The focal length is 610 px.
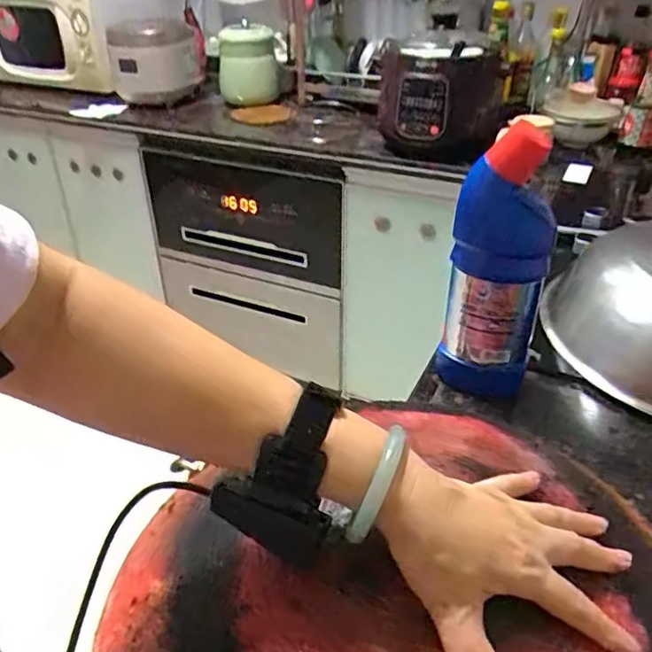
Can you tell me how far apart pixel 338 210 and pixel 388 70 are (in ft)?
1.227

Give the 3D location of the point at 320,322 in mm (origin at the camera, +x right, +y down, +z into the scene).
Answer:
(-16, -8, 1664)

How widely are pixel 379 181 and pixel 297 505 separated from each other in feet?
3.707

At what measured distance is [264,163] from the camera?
1548mm

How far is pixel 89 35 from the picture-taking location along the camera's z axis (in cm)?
169.0

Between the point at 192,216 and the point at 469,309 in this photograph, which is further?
the point at 192,216

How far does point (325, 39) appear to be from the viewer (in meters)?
1.614

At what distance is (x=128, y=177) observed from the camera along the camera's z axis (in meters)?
1.705

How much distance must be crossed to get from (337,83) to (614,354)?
3.687ft

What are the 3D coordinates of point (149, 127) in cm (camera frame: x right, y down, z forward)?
(-48.2, -54.2, 165.6)

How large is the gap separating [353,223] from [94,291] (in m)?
1.203

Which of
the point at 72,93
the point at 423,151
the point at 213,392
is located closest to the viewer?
the point at 213,392

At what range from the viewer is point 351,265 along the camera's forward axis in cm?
157.8

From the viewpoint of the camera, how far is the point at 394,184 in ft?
4.491

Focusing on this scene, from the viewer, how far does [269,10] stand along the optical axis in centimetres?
163.2

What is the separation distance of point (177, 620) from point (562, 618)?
9.14 inches

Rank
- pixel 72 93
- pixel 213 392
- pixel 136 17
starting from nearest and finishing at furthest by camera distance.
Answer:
pixel 213 392, pixel 136 17, pixel 72 93

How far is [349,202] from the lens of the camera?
1.453m

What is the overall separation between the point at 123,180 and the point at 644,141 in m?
1.334

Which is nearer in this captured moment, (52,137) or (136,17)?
(136,17)

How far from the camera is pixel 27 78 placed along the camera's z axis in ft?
6.092

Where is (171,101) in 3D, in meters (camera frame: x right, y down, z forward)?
(-0.422, -0.613, 1.658)
